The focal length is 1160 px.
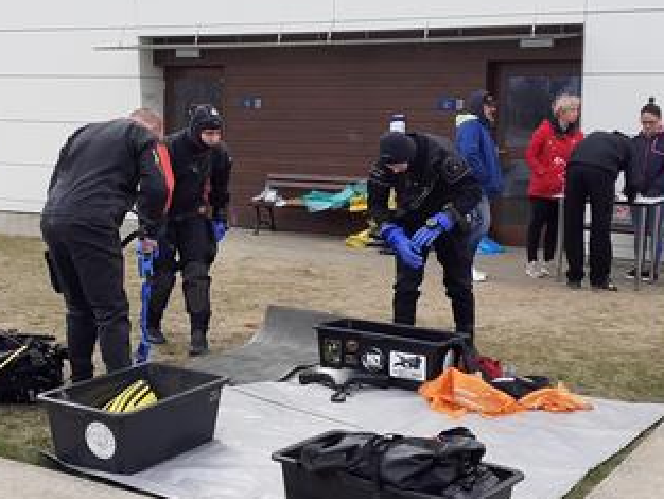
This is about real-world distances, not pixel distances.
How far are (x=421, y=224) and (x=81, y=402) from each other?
2917mm

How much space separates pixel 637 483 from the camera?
4.83 m

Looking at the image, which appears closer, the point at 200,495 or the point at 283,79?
the point at 200,495

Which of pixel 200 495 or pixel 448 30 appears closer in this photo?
pixel 200 495

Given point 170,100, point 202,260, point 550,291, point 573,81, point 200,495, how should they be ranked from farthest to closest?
point 170,100 → point 573,81 → point 550,291 → point 202,260 → point 200,495

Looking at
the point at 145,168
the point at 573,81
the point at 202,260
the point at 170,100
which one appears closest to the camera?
the point at 145,168

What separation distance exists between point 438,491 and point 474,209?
363 centimetres

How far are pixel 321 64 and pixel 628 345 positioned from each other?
22.0ft

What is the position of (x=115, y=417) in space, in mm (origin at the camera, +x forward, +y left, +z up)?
(4705, 891, -692)

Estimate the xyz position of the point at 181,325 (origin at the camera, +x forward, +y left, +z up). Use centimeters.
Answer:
(840, 110, -56)

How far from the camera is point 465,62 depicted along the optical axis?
12.8 metres

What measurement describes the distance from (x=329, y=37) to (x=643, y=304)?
17.6ft

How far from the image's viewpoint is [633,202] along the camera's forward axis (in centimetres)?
1082

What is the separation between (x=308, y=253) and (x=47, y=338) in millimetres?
6225

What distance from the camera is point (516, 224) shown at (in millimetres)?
13040

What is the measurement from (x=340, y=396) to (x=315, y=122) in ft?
26.0

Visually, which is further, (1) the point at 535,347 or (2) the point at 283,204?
(2) the point at 283,204

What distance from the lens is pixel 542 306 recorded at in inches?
372

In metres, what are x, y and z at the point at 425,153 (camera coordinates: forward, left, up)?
(7.18, -0.57, 0.59)

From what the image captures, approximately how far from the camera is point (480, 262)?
12.1m

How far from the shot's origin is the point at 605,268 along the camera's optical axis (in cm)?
1048

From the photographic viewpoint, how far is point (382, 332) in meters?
6.77

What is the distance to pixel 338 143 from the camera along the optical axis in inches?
543
